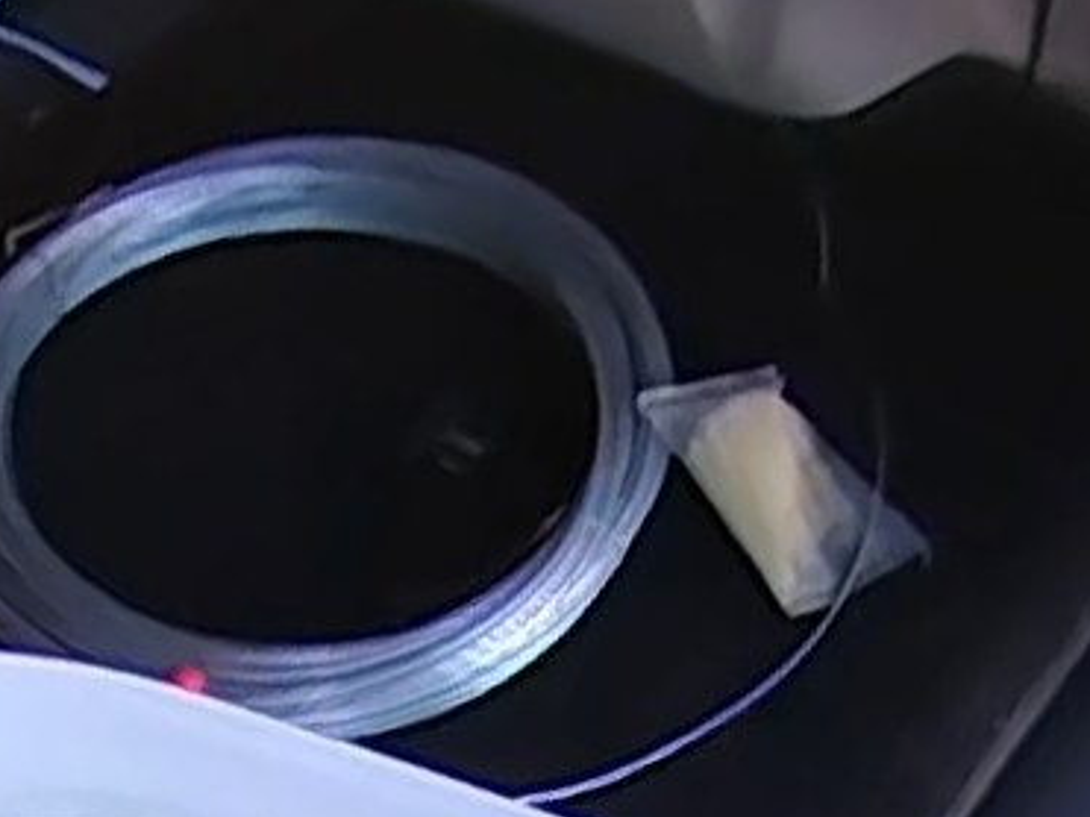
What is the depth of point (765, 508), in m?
1.032
